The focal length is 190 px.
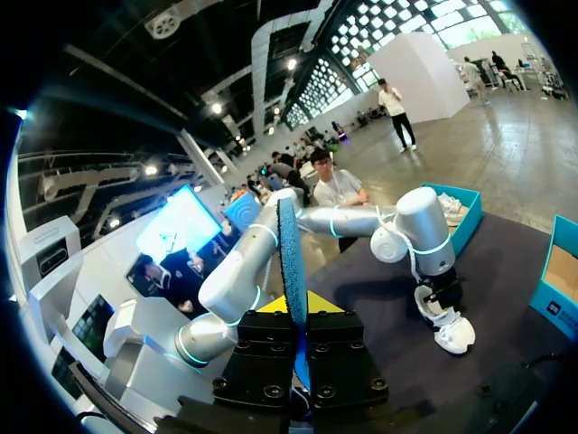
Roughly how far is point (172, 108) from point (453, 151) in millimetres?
6784

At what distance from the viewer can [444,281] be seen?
0.341 metres

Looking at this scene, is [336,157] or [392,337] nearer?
[392,337]

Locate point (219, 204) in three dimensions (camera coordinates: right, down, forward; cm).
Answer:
(-266.8, -56.2, 570.7)

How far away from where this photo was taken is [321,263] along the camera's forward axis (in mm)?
2520

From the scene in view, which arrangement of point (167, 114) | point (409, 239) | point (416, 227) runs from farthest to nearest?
point (167, 114)
point (409, 239)
point (416, 227)

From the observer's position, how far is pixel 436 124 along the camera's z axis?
3845 millimetres

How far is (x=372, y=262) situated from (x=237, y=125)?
24.408ft

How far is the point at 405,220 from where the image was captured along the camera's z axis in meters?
0.336

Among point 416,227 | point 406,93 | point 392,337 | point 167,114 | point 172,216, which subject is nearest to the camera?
point 416,227

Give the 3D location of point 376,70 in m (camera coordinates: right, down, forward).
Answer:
(2.421, -4.927, 4.384)

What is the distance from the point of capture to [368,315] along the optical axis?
0.672 meters

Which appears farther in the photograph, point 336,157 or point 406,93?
point 336,157

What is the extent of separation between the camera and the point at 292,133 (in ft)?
23.002

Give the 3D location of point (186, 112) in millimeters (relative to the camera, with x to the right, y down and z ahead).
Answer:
(-3512, -3338, 4294)

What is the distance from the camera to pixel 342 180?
1.923 m

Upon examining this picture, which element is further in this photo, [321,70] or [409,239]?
[321,70]

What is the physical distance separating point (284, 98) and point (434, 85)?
5.555 m

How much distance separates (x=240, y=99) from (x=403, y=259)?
7057mm

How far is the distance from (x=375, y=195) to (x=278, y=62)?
5.466m

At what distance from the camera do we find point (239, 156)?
6.830m

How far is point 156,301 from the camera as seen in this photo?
42.1 centimetres

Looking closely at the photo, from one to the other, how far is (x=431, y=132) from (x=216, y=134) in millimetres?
7266
